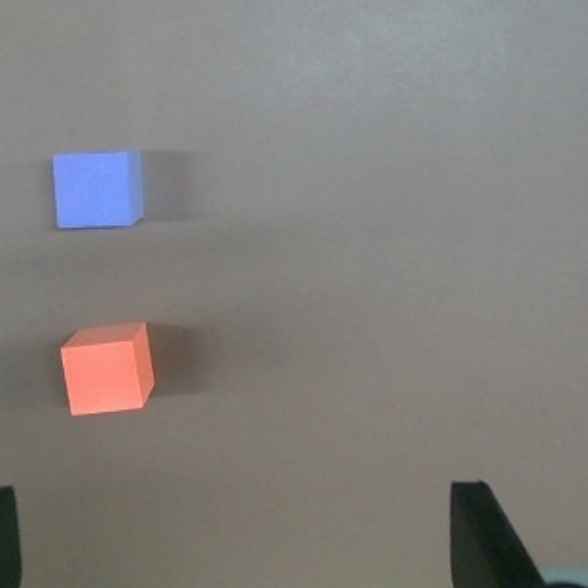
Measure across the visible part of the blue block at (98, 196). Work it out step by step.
Physical size ≈ 6.0 cm
Edge pixels: (97, 151), (100, 225)
Size in pixels = sqrt((100 - 97)^2 + (225 - 151)^2) = 74 px
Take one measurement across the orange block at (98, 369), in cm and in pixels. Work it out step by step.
Physical size ≈ 7.1 cm
Edge pixels: (65, 374), (149, 363)
Size in pixels = sqrt((149 - 65)^2 + (374 - 363)^2) = 85 px
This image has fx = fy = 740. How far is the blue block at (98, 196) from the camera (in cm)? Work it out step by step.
Depth = focal length * physical size / size in pixels = 740 * 6.0 / 74 = 60.0 cm
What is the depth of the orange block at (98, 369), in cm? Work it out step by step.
Depth = focal length * physical size / size in pixels = 740 * 7.1 / 85 = 61.8 cm
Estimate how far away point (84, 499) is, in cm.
70.7
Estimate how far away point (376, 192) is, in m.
0.656
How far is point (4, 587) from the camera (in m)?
0.145
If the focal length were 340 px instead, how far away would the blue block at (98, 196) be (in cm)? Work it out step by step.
Depth = focal length * physical size / size in pixels = 340 * 6.0 / 74 = 27.6 cm
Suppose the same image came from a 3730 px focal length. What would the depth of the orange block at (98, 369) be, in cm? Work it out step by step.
Depth = focal length * physical size / size in pixels = 3730 * 7.1 / 85 = 311.6 cm
